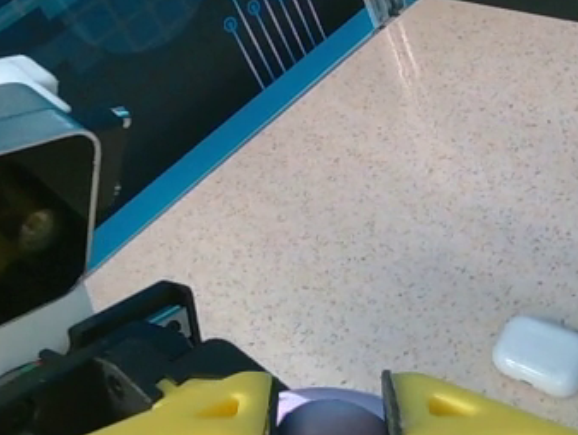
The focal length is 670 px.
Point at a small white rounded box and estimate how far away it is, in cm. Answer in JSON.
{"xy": [542, 353], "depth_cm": 42.6}
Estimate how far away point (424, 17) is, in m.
0.821
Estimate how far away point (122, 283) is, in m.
0.650
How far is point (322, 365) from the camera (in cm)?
50.2
